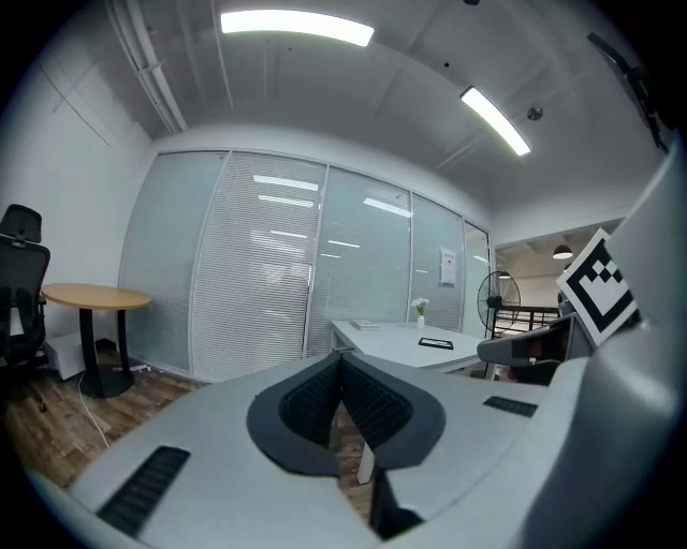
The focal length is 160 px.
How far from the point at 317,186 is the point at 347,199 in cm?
34.1

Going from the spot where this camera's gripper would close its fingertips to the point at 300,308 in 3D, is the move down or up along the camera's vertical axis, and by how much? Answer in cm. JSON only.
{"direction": "down", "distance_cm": 22.5}

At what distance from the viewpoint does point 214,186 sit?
122.0 cm

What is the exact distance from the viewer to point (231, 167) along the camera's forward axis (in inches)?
50.18

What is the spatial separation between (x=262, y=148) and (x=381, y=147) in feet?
4.88

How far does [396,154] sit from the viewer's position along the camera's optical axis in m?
1.85

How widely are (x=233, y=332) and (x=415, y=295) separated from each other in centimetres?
188.0

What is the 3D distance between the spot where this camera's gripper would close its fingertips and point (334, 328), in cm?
125.1

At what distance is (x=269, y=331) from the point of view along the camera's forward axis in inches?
51.66

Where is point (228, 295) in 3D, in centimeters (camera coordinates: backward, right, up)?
(-122.7, -97.2, -15.7)

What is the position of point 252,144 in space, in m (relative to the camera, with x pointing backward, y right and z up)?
(-1.344, -0.965, 1.458)

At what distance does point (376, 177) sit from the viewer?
1695 mm

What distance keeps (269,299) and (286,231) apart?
63.4 centimetres

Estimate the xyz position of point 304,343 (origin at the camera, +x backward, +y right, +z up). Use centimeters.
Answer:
(-137.4, -33.1, -59.8)

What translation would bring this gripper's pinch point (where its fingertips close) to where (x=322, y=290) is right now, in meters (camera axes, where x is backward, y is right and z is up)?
(-1.356, -0.178, -0.065)

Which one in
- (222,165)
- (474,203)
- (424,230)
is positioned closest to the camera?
(222,165)

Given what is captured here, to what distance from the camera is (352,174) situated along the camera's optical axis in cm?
163.4

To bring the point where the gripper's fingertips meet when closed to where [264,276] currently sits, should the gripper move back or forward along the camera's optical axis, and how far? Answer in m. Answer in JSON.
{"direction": "forward", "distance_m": 1.223}

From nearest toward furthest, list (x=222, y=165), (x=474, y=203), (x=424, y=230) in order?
1. (x=222, y=165)
2. (x=424, y=230)
3. (x=474, y=203)

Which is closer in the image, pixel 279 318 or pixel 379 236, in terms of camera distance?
pixel 279 318

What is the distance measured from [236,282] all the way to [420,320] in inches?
64.06

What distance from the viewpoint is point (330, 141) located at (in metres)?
1.60

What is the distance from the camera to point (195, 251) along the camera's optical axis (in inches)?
45.33

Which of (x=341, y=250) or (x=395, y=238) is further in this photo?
(x=395, y=238)

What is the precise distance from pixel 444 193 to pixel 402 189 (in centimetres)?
87.5

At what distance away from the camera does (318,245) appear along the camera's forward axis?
4.860 feet

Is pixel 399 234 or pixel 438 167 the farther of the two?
pixel 438 167
